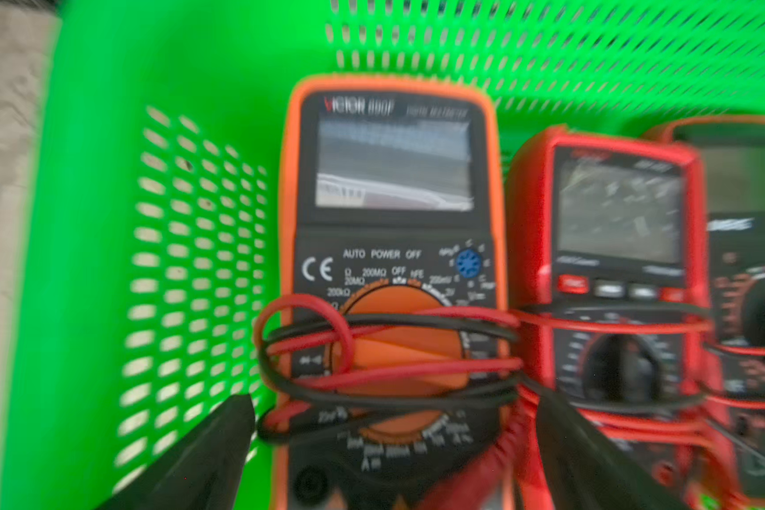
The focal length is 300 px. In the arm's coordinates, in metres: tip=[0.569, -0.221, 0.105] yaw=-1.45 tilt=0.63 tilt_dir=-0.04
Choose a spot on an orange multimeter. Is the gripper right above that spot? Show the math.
Orange multimeter: at (393, 214)
Spot straight below the gripper: (399, 410)
Offset right in the picture ≈ -0.002 m
Offset up in the picture ≈ 0.061 m
Picture right, in the arm's axes = (cos(yaw), sin(yaw)) = (cos(-1.45), sin(-1.45)) = (0.121, -0.993)
Picture up, in the arm's axes = (-sin(yaw), cos(yaw)) = (0.993, 0.121)
Move = offset right × picture right + offset up × picture up = -0.002 × (0.121, -0.993) + 0.061 × (0.993, 0.121) = (0.060, 0.009) m
New position = tip + move = (0.569, -0.221) + (0.060, 0.009) = (0.629, -0.212) m
Distance to move = √(0.060² + 0.009²) = 0.061 m
Lined up (within 0.02 m)? 0.061 ≥ 0.02, so no
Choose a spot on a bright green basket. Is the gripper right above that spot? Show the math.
Bright green basket: at (183, 61)
Spot straight below the gripper: (399, 410)
Offset right in the picture ≈ -0.074 m
Offset up in the picture ≈ 0.107 m
Picture right, in the arm's axes = (cos(yaw), sin(yaw)) = (cos(-1.45), sin(-1.45)) = (0.121, -0.993)
Picture up, in the arm's axes = (-sin(yaw), cos(yaw)) = (0.993, 0.121)
Move = offset right × picture right + offset up × picture up = -0.074 × (0.121, -0.993) + 0.107 × (0.993, 0.121) = (0.097, 0.086) m
New position = tip + move = (0.569, -0.221) + (0.097, 0.086) = (0.666, -0.135) m
Distance to move = √(0.097² + 0.086²) = 0.130 m
Lined up (within 0.02 m)? 0.130 ≥ 0.02, so no
